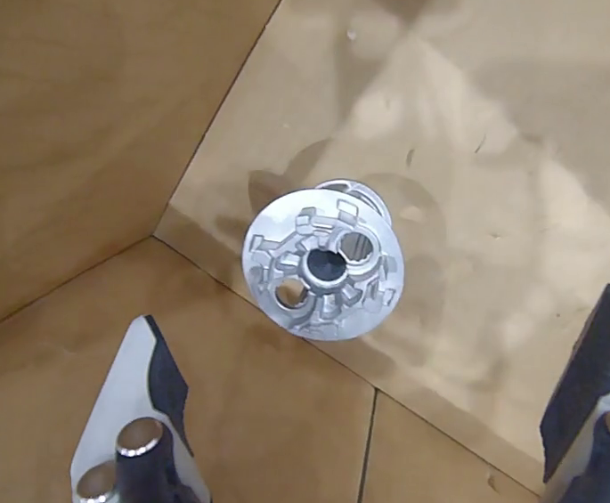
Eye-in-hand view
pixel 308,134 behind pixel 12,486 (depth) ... 0.07 metres
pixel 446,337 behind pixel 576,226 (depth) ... 0.04 metres
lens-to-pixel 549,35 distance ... 0.15 metres
